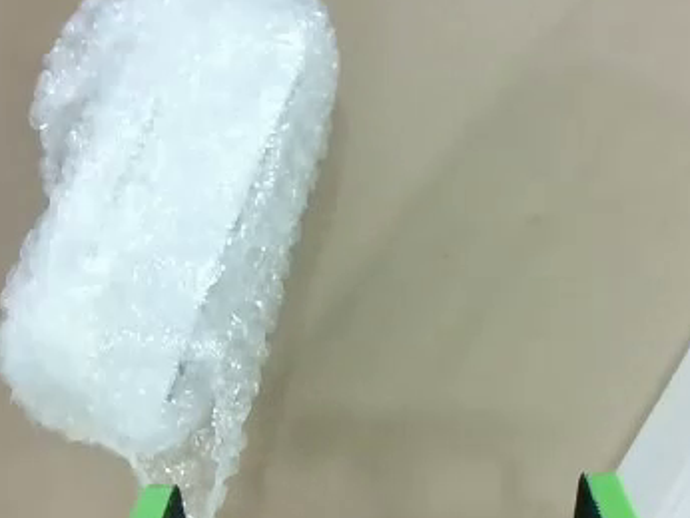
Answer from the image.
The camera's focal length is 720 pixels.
[request] Give the depth of pixel <182, 359> relative to the camera. A rough figure will do.
[reply] 7 inches or so.
[request] What's the depth of pixel <377, 355> in this frame? A rough figure will do.
[reply] Its depth is about 11 inches.
[request] Give me the range from the camera to pixel <561, 403>. A rough figure will do.
[reply] That's 11 inches.
[request] Work out how far pixel <555, 273> is from the camera's viewpoint. A rough figure will do.
[reply] 11 inches, roughly.
[request] Range to pixel <463, 6>? A rough figure will do.
[reply] Looks like 12 inches.
[request] what is distance of pixel <501, 152> to the camera
A rough figure will do.
[reply] About 11 inches.
[request] What is the true 3D distance from pixel <182, 359> to pixel <501, 152>? A rough figure will do.
[reply] ~6 inches
